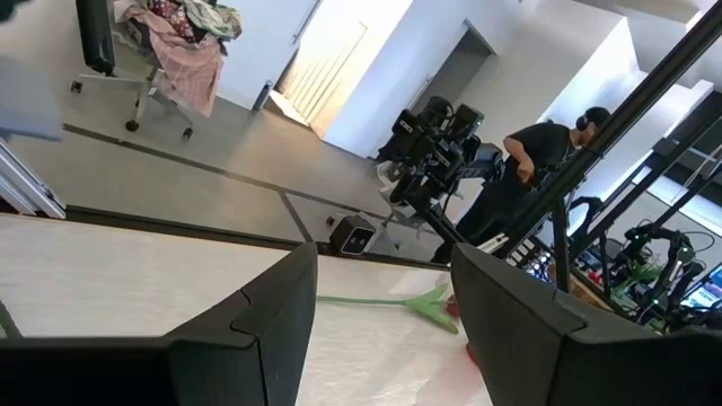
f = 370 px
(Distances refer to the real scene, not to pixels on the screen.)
(1) So how far is the spot at (178, 298) from the spot at (392, 291)?
Solution: 29.5 cm
(2) How far away from the viewer does the spot at (203, 247) sit?
Solution: 36.5 cm
(3) Compare the spot at (208, 67) with the spot at (351, 341): which one is closer to the camera?
Solution: the spot at (351, 341)
(4) ok so the spot at (554, 19) and the spot at (392, 291), which one is further away from the camera in this shot
Solution: the spot at (554, 19)
(5) How far is the spot at (178, 298) from me, looking through this camera?
Solution: 29.5 cm
(6) Looking at this photo, what's the depth of the spot at (305, 340)?
Solution: 8.6 cm
(7) Between the spot at (554, 19) and the spot at (208, 67), how far is it?
Solution: 347.5 cm
